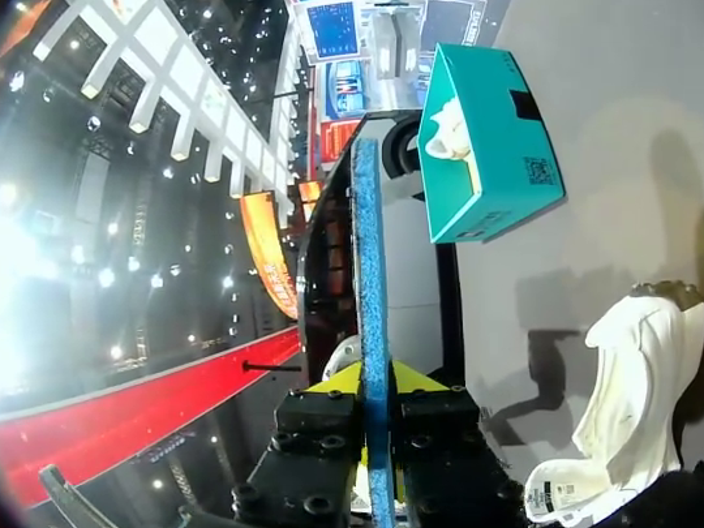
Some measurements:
**Distance from camera to point (321, 236): does it exceed 520cm? Return a boolean.**
False

**How far do you reckon point (600, 204) is from point (433, 205)? Report lengths in centimetres.**
Approximately 46.8cm.

**Report the depth value at point (433, 205). Report lengths in centimetres.**
Depth: 68.0cm.

**Depth comparison between point (593, 365) and point (434, 159): which is farther?**
Point (434, 159) is further.

**By how much does the camera's distance to point (187, 117) exceed its distance to point (479, 352)? Report lengths in centimetres.**
My estimate is 416.7cm.

